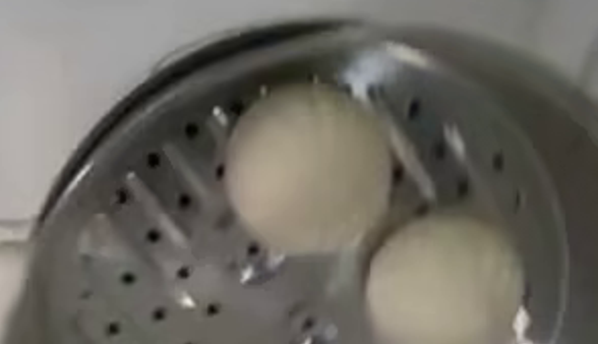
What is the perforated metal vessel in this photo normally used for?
Steaming food
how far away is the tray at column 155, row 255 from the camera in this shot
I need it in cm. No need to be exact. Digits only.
32
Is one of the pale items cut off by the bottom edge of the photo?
Yes, the lower right one is cut off by the bottom edge.
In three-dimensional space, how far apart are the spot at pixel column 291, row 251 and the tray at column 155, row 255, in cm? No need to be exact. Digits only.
7
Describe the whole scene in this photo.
Two smooth, round, pale items that look like buns or dough balls sit in a round metal steamer with a perforated base. The steamer rests near a plain, light grey surface, and the picture is somewhat blurry.
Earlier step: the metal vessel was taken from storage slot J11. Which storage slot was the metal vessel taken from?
It was taken from storage slot J11.
